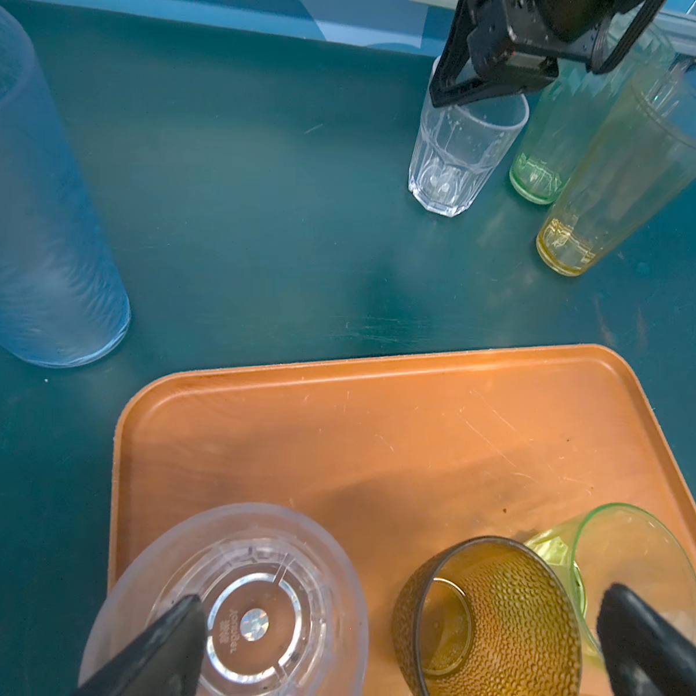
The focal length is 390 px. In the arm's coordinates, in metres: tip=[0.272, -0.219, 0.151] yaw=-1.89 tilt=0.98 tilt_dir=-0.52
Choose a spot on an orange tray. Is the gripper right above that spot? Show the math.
Orange tray: at (421, 453)
Going straight down, the gripper lands at: (323, 608)
Gap right in the image ≈ 0.057 m
Gap up in the image ≈ 0.083 m
Image right, in the arm's axes = (cos(yaw), sin(yaw)) = (cos(-1.89), sin(-1.89)) = (-0.314, -0.949)
Image up, in the arm's axes = (-sin(yaw), cos(yaw)) = (0.949, -0.314)
Move = gap right × image right + gap up × image up = 0.057 × (-0.314, -0.949) + 0.083 × (0.949, -0.314) = (0.061, -0.080) m
Goal = tip + move = (0.272, -0.219) + (0.061, -0.080) = (0.333, -0.299) m
Distance to move = √(0.061² + (-0.080)²) = 0.101 m
Lined up (within 0.02 m)? 0.101 ≥ 0.02, so no
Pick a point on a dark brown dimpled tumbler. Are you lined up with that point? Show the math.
Dark brown dimpled tumbler: at (484, 615)
Going straight down, the gripper lands at: (323, 608)
Gap right in the image ≈ 0.085 m
Gap up in the image ≈ -0.005 m
Image right, in the arm's axes = (cos(yaw), sin(yaw)) = (cos(-1.89), sin(-1.89)) = (-0.314, -0.949)
Image up, in the arm's axes = (-sin(yaw), cos(yaw)) = (0.949, -0.314)
Move = gap right × image right + gap up × image up = 0.085 × (-0.314, -0.949) + (-0.005) × (0.949, -0.314) = (-0.031, -0.079) m
Goal = tip + move = (0.272, -0.219) + (-0.031, -0.079) = (0.241, -0.298) m
Distance to move = √((-0.031)² + (-0.079)²) = 0.085 m
Lined up (within 0.02 m)? 0.085 ≥ 0.02, so no
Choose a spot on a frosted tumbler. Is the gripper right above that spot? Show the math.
Frosted tumbler: at (464, 138)
Going straight down, the gripper lands at: (323, 608)
Gap right in the image ≈ 0.075 m
Gap up in the image ≈ 0.303 m
Image right, in the arm's axes = (cos(yaw), sin(yaw)) = (cos(-1.89), sin(-1.89)) = (-0.314, -0.949)
Image up, in the arm's axes = (-sin(yaw), cos(yaw)) = (0.949, -0.314)
Move = gap right × image right + gap up × image up = 0.075 × (-0.314, -0.949) + 0.303 × (0.949, -0.314) = (0.264, -0.166) m
Goal = tip + move = (0.272, -0.219) + (0.264, -0.166) = (0.536, -0.385) m
Distance to move = √(0.264² + (-0.166)²) = 0.312 m
Lined up (within 0.02 m)? 0.312 ≥ 0.02, so no
